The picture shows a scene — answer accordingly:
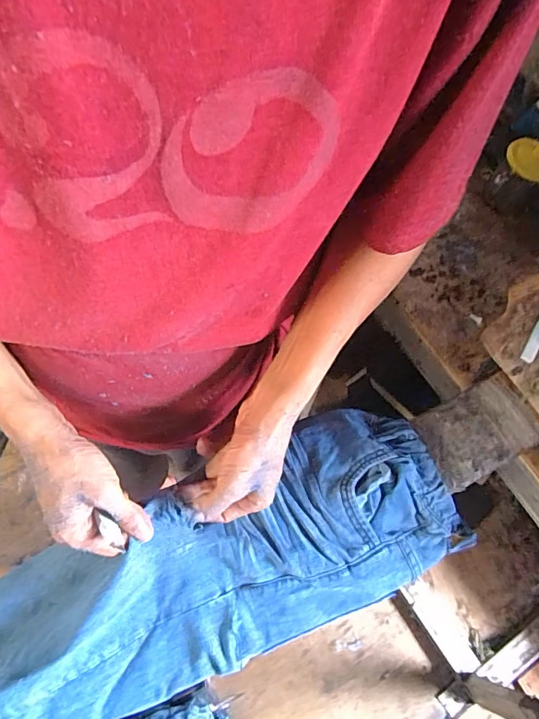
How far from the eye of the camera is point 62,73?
0.191 m

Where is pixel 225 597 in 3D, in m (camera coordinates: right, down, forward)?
(-0.042, 0.228, 0.411)

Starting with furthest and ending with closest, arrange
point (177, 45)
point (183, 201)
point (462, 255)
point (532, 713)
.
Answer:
point (532, 713)
point (462, 255)
point (183, 201)
point (177, 45)

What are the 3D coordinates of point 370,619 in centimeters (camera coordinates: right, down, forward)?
(27.9, 72.3, 118.3)

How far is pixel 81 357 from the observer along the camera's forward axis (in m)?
0.367

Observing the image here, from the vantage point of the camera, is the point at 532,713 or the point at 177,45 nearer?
the point at 177,45

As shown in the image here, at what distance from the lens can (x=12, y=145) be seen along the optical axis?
0.720 feet

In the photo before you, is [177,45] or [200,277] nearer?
[177,45]

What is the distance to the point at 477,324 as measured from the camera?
0.648 meters

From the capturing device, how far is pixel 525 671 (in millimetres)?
1106

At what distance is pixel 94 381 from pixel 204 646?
10.26 inches

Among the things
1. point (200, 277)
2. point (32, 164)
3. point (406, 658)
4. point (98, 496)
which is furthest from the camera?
point (406, 658)

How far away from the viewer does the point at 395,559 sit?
0.436 meters

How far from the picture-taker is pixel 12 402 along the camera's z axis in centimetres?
36.2

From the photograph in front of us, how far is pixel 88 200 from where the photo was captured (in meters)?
0.237

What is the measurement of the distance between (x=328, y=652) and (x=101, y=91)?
4.403ft

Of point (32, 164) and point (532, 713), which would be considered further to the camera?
point (532, 713)

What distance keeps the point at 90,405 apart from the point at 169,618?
0.210 meters

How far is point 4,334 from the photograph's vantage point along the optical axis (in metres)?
0.329

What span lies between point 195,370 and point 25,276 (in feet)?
0.507

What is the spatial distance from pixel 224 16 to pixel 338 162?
0.098 meters

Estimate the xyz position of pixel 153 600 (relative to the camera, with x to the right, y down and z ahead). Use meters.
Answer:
(-0.107, 0.224, 0.400)

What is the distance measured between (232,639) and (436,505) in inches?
9.77
